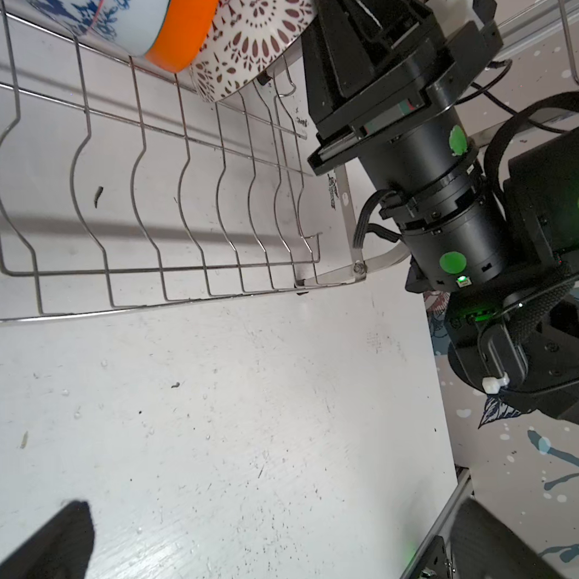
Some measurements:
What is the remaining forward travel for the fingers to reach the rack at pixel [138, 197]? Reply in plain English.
The approach depth from the fingertips to the rack at pixel [138, 197] is about 21.6 cm.

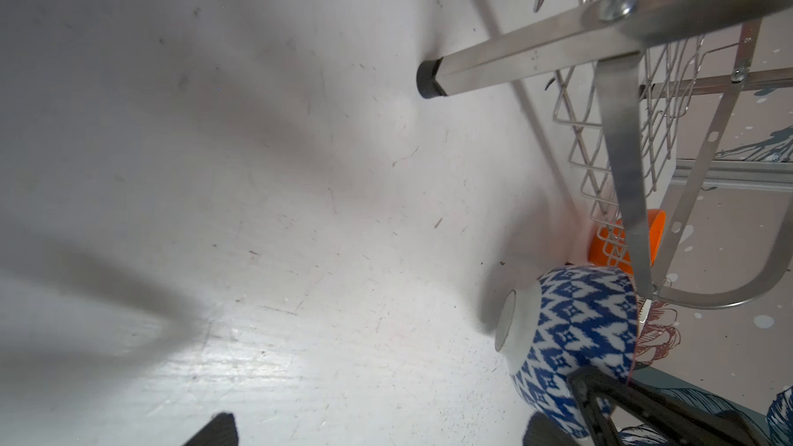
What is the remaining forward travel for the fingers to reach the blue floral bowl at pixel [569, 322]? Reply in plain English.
The approach depth from the fingertips to the blue floral bowl at pixel [569, 322] is about 9.0 cm.

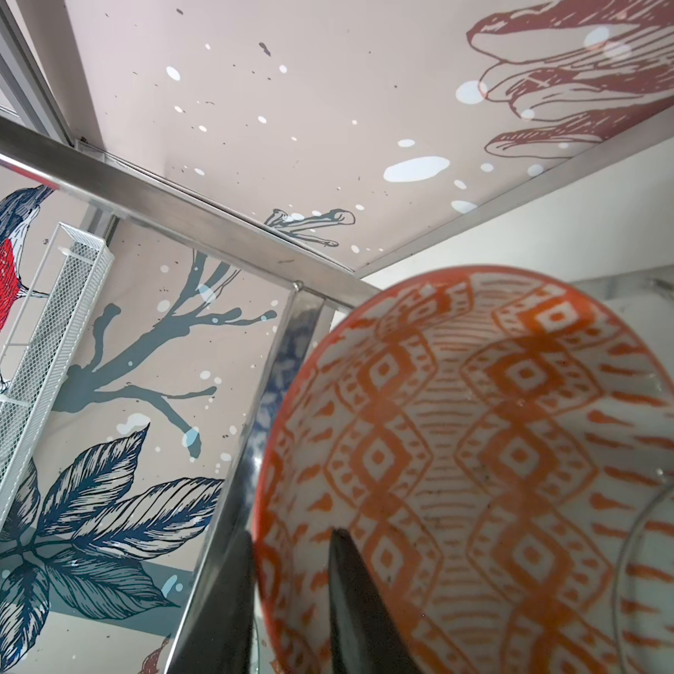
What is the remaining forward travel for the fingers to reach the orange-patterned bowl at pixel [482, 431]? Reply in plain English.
The approach depth from the fingertips to the orange-patterned bowl at pixel [482, 431] is about 4.2 cm.

